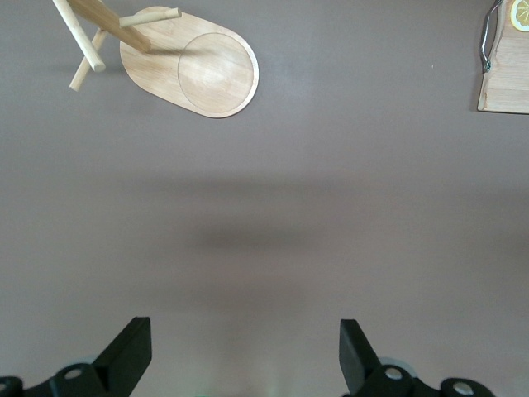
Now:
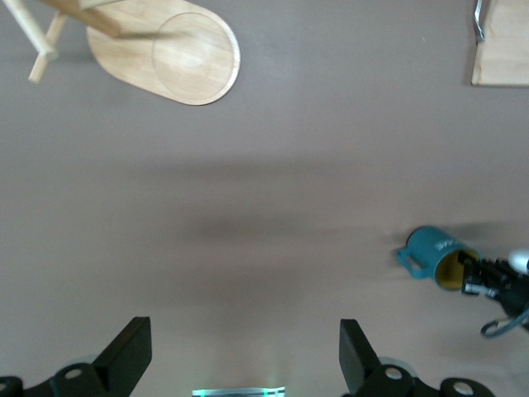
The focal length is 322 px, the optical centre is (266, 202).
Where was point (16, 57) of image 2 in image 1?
[53, 67]
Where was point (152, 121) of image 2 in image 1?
[173, 130]
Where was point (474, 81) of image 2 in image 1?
[480, 107]
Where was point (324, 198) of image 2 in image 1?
[332, 212]
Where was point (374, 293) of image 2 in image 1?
[378, 308]
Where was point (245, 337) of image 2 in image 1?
[248, 345]
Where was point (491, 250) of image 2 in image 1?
[495, 271]
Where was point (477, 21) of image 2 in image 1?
[483, 51]
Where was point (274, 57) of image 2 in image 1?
[291, 76]
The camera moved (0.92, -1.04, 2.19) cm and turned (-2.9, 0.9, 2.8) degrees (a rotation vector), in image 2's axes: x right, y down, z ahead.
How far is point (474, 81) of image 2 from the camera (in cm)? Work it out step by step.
Match in image 1: (480, 107)
Lens distortion: small
Without the rotation = (480, 107) rotated by (2.9, -0.9, -2.8) degrees = (471, 80)
Shift in x = 471 - 474 = -3 px, too small to triangulate
Estimated depth ~ 50.6 cm
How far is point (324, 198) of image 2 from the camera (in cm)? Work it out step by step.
Match in image 1: (332, 212)
Lens distortion: small
Without the rotation = (332, 212) rotated by (2.9, -0.9, -2.8) degrees = (327, 193)
Shift in y = 193 - 198 = -5 px, too small to triangulate
Estimated depth ~ 56.0 cm
